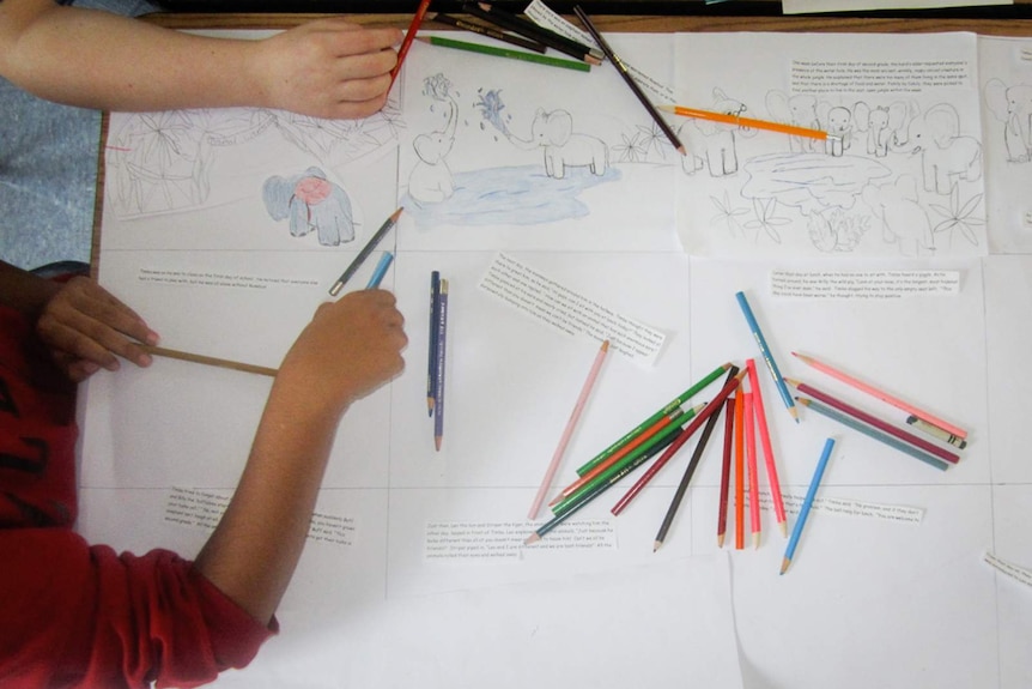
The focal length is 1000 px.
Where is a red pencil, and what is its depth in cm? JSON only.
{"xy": [875, 422], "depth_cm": 89.1}
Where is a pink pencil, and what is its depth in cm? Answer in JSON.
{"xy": [766, 446], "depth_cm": 89.4}
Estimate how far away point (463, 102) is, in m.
0.916
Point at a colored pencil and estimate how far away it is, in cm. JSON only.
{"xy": [688, 475], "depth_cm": 88.8}
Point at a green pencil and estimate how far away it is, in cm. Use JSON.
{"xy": [505, 53], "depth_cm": 91.8}
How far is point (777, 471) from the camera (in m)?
0.895
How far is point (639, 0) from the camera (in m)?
0.935
